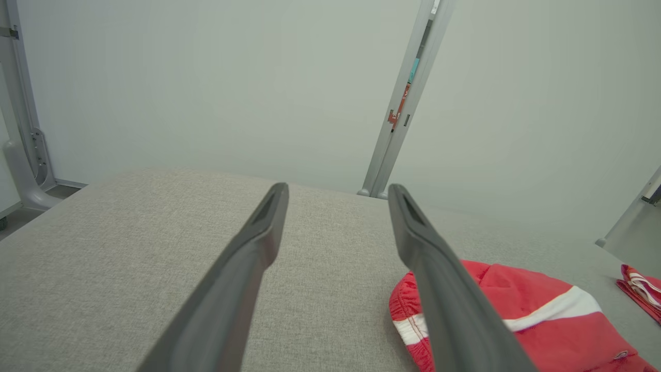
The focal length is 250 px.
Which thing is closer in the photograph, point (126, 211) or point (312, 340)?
point (312, 340)

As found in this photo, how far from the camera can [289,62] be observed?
25.55 inches

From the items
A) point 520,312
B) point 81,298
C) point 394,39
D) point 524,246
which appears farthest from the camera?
point 394,39

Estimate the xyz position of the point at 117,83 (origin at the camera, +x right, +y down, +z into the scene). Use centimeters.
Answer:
(-56.5, -24.9, 64.9)

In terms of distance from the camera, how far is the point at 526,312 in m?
0.243

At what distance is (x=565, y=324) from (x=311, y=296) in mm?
253

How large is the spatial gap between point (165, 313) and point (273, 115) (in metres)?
0.574

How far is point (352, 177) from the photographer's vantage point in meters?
0.801

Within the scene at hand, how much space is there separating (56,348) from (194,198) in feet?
0.709

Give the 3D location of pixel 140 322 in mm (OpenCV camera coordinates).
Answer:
(-157, 120, 202)

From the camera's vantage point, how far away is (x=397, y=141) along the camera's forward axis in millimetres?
756

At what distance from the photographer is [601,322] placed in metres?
0.242

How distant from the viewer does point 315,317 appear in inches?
9.39

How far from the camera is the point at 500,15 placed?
619 millimetres

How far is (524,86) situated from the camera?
696mm

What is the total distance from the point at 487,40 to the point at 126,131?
1021mm

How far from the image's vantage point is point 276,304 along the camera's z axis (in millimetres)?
242

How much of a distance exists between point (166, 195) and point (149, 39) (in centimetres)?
49.4

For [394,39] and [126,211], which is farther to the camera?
[394,39]

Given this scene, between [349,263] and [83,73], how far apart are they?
0.838 meters

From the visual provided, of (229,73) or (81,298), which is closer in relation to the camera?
(81,298)

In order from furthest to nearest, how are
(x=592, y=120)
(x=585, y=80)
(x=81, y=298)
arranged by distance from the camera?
(x=592, y=120) → (x=585, y=80) → (x=81, y=298)

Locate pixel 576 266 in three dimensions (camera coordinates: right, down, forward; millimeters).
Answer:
(453, 163, 442)
